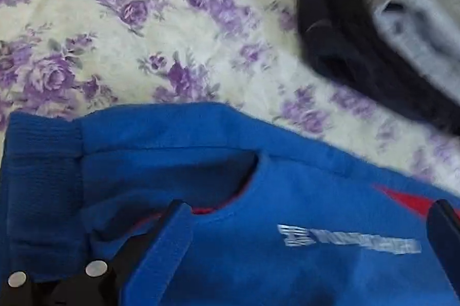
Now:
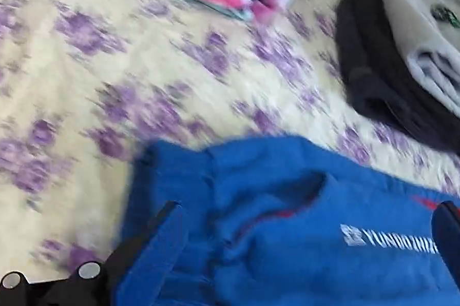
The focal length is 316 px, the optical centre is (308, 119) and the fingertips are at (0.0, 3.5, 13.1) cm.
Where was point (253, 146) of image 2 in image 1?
[149, 113]
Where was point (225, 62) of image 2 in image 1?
[144, 10]
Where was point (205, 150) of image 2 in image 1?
[78, 121]
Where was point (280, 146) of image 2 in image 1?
[188, 114]
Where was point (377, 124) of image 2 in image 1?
[339, 87]
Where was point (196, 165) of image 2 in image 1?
[64, 141]
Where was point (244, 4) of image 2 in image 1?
out of view
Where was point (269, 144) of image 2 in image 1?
[173, 111]
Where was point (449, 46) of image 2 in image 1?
[426, 2]
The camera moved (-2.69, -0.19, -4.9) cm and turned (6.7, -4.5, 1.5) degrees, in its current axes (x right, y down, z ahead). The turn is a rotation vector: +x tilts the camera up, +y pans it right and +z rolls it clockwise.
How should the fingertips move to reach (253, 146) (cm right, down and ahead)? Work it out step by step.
Same point in image 1: (149, 113)
Lens distortion: too large to triangulate
Depth ≈ 18.2 cm
Right of the camera = (x - centre x) * depth / focal length = (253 - 308) * 18.2 / 316 = -3.2 cm
Down from the camera = (y - centre y) * depth / focal length = (146 - 119) * 18.2 / 316 = 1.6 cm
From the fingertips = (right, down, depth) - fingertips = (-3.2, 1.6, 18.2) - (0.0, 3.5, 13.1) = (-3.2, -1.9, 5.1) cm
Between the fingers? no
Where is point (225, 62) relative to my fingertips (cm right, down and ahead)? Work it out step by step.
Same point in image 1: (144, 10)
Lens distortion: too large to triangulate
Depth ≈ 23.5 cm
Right of the camera ≈ -6.4 cm
Down from the camera ≈ -4.3 cm
From the fingertips = (right, down, depth) - fingertips = (-6.4, -4.3, 23.5) - (0.0, 3.5, 13.1) = (-6.4, -7.8, 10.4) cm
Between the fingers? no
